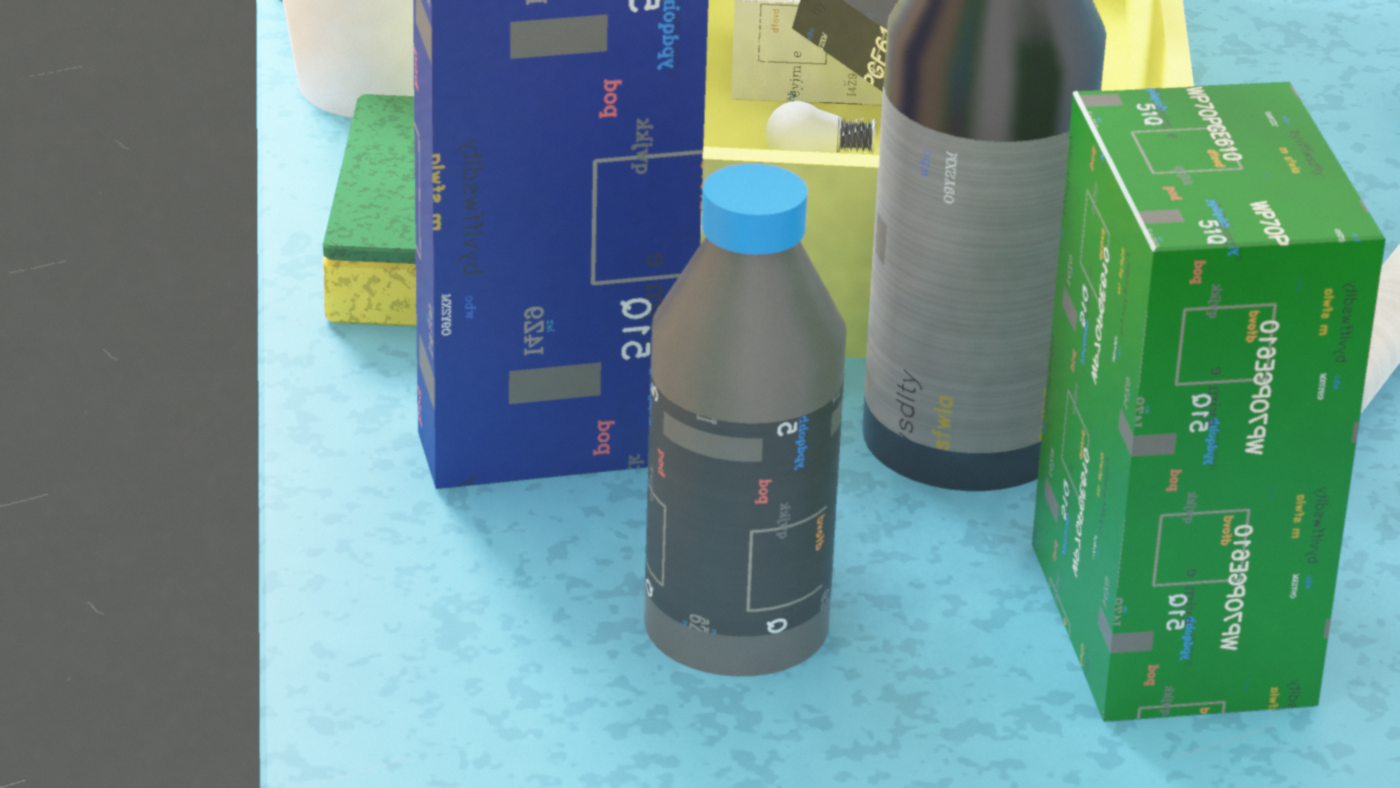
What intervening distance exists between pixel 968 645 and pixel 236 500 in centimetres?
138.9

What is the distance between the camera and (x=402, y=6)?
142.8 cm

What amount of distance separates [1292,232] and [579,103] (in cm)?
23.4

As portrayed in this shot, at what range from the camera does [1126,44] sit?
59.96 inches

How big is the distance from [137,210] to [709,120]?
143.9cm

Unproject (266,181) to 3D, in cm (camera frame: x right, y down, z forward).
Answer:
(-15.9, -7.8, 141.5)

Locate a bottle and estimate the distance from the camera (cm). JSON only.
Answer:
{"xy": [744, 437], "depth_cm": 112.0}

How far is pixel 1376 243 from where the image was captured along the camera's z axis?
3.525 feet

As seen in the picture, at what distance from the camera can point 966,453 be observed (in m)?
1.248

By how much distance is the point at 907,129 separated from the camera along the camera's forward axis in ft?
3.935

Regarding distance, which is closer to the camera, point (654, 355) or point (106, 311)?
point (654, 355)

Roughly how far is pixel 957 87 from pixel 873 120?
246 mm

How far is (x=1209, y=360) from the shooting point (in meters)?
1.087

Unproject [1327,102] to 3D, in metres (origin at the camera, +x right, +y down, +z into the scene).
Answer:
(0.243, -0.113, 1.493)

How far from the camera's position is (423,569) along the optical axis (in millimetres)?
1209

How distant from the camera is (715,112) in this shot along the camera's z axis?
1465 mm

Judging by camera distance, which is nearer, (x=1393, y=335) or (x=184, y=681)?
(x=1393, y=335)

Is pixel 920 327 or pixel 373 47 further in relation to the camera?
pixel 373 47
